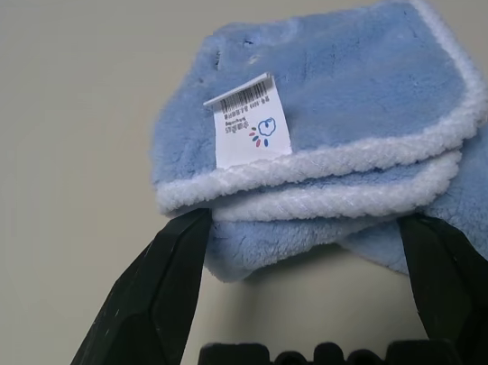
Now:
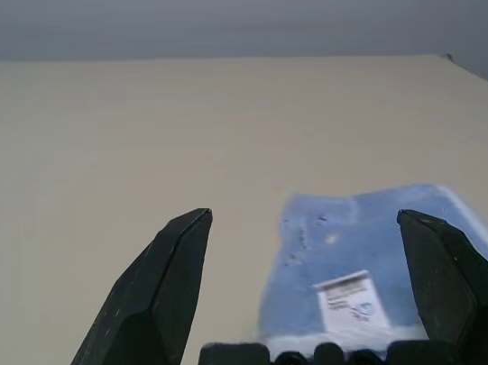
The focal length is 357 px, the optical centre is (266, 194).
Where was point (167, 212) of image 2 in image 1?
[88, 41]
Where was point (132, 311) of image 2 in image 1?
on the gripper
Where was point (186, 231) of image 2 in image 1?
on the gripper
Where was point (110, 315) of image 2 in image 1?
on the gripper
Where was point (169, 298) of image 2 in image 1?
on the gripper
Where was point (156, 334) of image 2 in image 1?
on the gripper
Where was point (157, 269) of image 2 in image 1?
on the gripper
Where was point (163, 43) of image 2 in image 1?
out of view
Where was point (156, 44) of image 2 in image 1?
out of view
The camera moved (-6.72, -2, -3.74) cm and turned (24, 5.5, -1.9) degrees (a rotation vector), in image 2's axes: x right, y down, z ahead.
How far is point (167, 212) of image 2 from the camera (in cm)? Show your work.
Same point in image 1: (88, 41)
Lens distortion: small
With the camera's turn undone = (88, 41) rotated by (-24, -5.5, 1.9) degrees = (63, 190)
Disparity in x = 63 - 167 = -104 px
Pixels from centre = 63 - 266 = -203 px
Depth = (focal length · move right - pixels from centre · move ahead) / disparity = (357 · (-6.72) - (-203) · (-3.74)) / (-104) = (-2399.04 - 759.22) / (-104) = -3158.26 / (-104) = 30.4 cm
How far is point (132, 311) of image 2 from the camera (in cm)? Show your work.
Same point in image 1: it moves with the camera, so can't triangulate
Depth ≈ 7.3 cm
